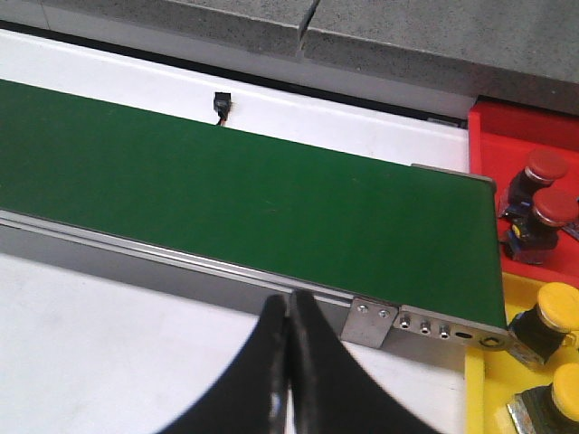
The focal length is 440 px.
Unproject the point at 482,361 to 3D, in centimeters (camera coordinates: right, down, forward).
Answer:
(14.7, 11.6, 33.7)

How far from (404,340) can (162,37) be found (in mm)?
478

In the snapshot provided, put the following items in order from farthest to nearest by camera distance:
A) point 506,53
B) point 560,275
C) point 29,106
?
point 506,53 > point 29,106 > point 560,275

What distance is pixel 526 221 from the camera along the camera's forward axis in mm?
407

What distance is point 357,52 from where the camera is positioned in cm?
52.1

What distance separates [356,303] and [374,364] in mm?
70

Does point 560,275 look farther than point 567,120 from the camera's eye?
No

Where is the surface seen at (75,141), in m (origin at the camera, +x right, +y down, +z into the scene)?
(-0.191, -0.059, 0.407)

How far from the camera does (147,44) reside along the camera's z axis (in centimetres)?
60.9

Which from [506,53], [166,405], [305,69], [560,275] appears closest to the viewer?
[166,405]

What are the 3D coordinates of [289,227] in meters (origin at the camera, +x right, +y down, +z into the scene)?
(0.002, 0.017, 0.359)

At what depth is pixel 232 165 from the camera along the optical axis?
400 mm

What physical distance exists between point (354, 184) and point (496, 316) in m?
0.15

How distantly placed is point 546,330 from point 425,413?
0.11 m

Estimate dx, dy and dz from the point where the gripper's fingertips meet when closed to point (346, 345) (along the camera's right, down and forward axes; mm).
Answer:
(47, 84, 255)

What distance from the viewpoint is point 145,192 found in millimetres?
372

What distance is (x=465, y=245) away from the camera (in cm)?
35.9

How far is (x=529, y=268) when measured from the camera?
39.2 centimetres

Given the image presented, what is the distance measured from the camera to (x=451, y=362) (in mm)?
366

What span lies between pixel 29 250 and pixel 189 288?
0.476 feet

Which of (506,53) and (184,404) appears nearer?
(184,404)

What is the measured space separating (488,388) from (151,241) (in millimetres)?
286

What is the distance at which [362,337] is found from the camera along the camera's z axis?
361mm

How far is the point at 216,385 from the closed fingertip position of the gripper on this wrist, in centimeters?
4.6

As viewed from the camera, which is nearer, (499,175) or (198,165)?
(198,165)

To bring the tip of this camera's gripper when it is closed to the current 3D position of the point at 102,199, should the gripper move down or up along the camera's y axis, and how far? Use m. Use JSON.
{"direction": "up", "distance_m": 0.038}

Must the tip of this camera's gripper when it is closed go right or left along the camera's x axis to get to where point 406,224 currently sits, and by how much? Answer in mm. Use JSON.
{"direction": "right", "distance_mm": 96}
